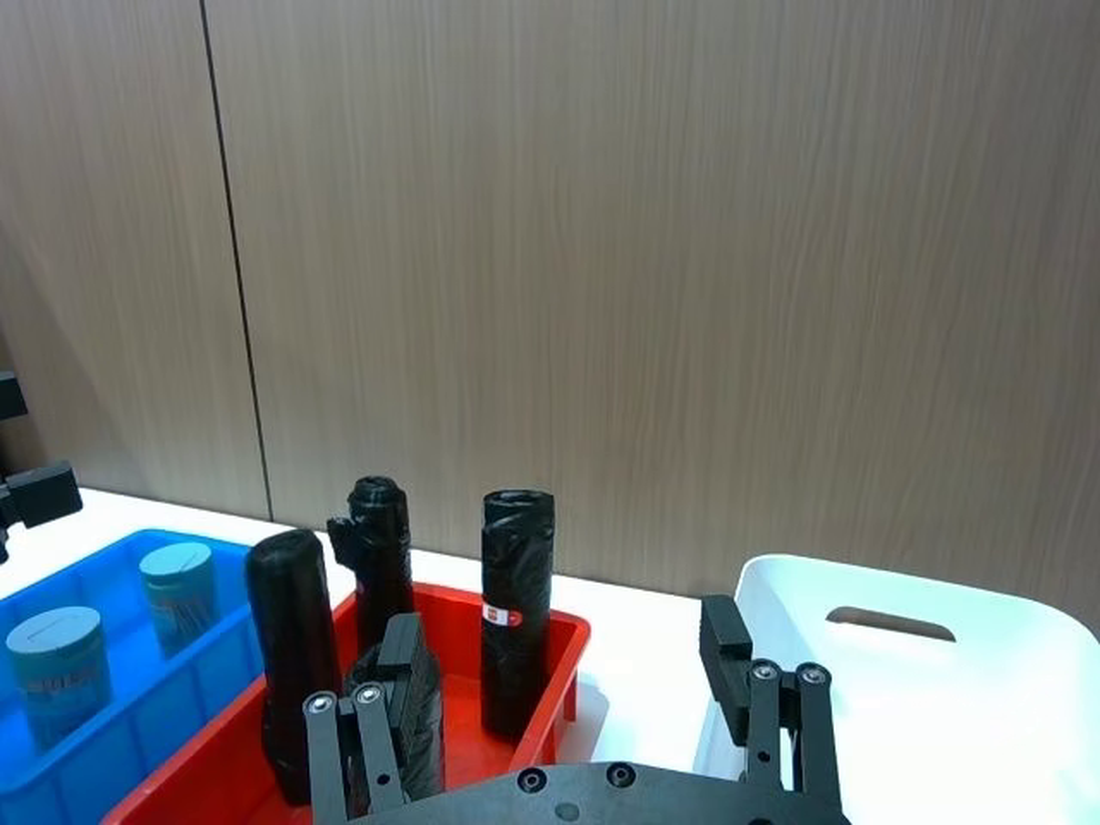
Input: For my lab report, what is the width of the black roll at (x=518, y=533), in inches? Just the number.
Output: 1.6
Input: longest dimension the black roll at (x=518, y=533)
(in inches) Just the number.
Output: 6.5
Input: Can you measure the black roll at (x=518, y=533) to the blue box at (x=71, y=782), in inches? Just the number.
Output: 10.7
